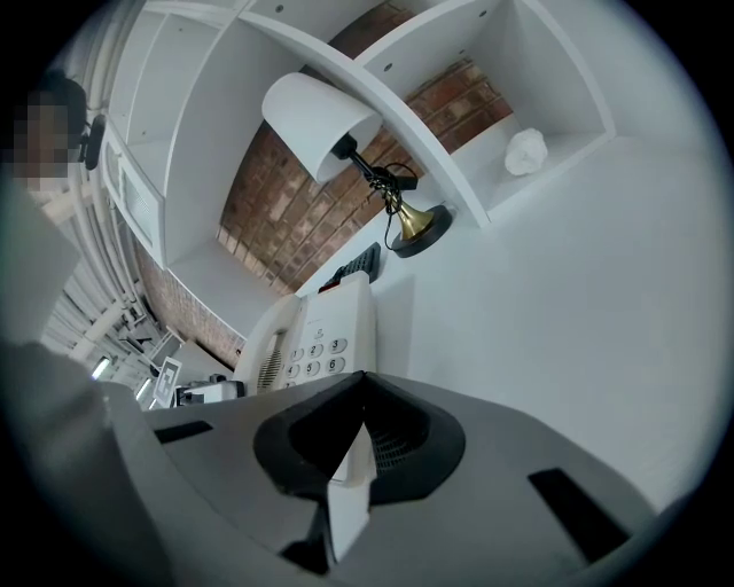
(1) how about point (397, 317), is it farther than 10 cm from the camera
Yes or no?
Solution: Yes.
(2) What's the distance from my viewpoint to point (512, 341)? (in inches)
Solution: ~4.0 in.
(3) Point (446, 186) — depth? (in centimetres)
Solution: ~22.8 cm.
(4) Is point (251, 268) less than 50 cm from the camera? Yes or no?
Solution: No.
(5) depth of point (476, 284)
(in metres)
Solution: ~0.159 m.
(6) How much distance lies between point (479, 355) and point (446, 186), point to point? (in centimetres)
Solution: ~24.0 cm.
